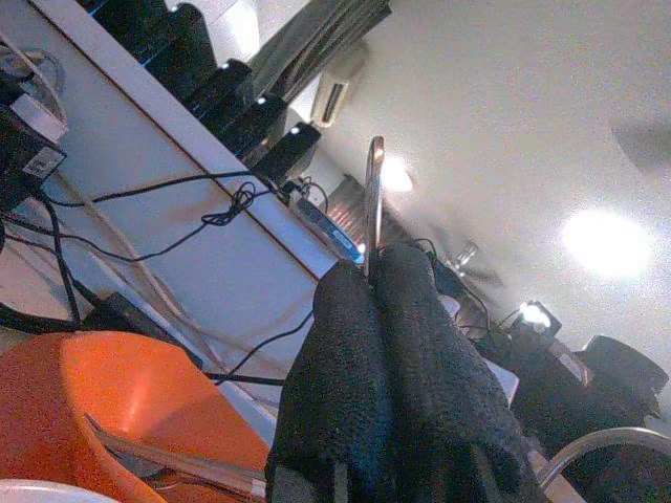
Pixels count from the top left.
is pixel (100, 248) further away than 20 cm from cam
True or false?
true

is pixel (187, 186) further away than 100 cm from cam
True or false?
false

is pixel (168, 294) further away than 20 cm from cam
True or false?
true

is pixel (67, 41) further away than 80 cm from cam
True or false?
false

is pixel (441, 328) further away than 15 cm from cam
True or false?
false

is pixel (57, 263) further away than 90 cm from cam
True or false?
false

